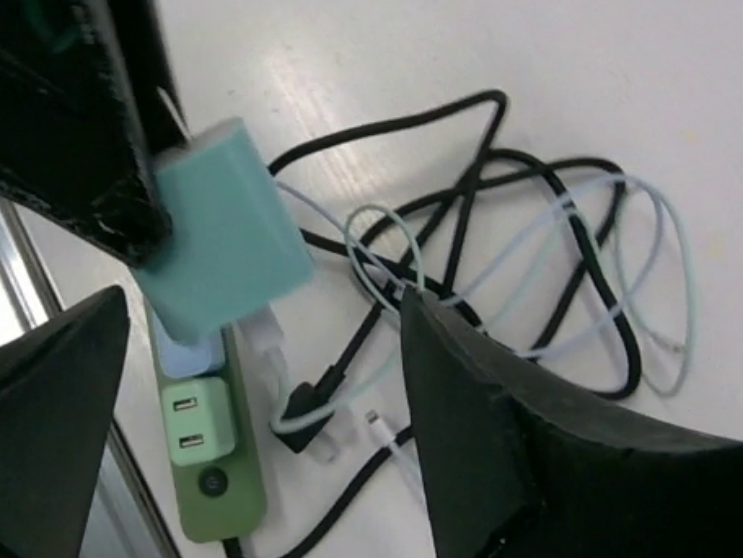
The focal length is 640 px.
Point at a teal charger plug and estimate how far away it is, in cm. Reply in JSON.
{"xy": [235, 255], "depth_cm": 15.3}
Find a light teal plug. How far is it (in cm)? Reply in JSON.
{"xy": [196, 407], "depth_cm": 32.5}
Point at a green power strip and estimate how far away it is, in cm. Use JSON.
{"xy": [222, 496], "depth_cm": 36.2}
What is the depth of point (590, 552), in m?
0.060
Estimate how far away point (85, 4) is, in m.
0.123
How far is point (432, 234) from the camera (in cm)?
40.1
